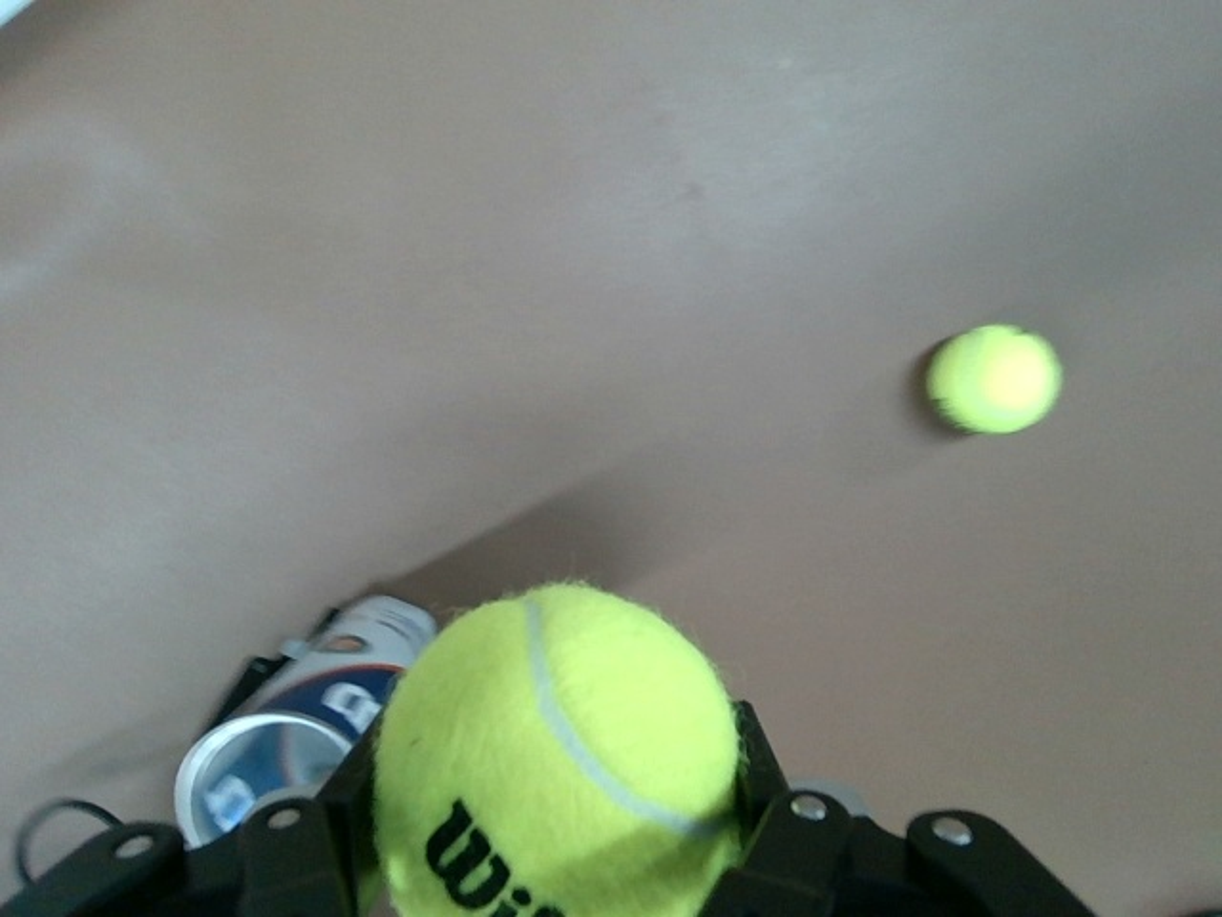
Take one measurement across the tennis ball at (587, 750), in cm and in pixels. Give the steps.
Physical size ≈ 5.9 cm
Edge pixels: (377, 750), (737, 750)
Apparent size = 737 - 377 = 360 px
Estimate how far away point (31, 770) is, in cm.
50.9
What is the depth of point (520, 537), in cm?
49.4
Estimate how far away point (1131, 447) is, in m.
0.50
